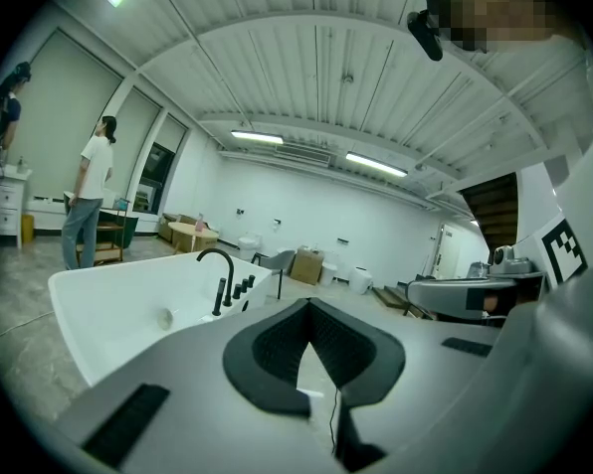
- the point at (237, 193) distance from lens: 3.89m
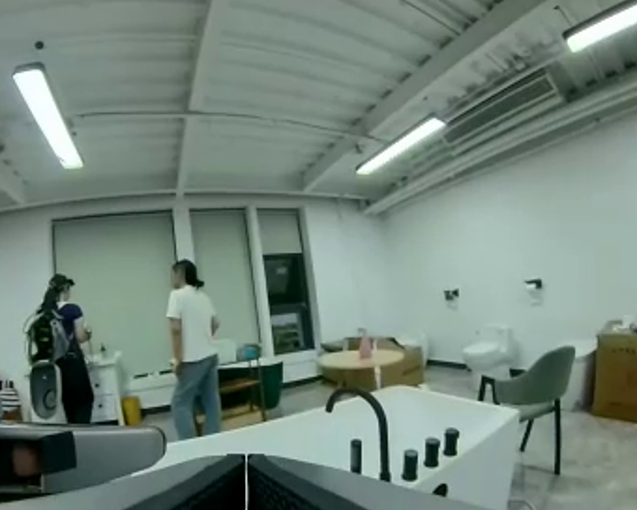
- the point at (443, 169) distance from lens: 3.35m
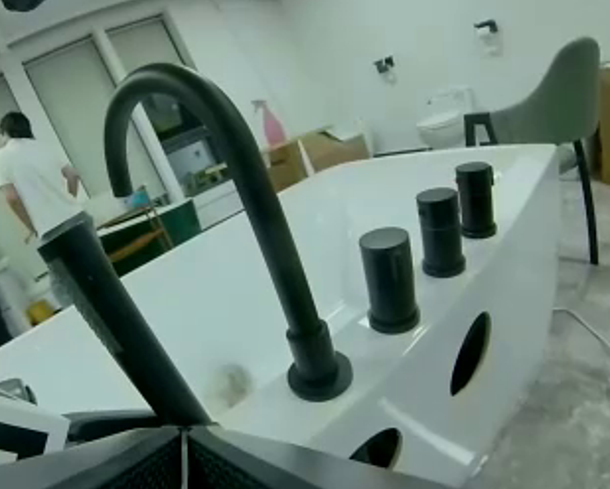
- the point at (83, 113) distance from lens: 2.26m
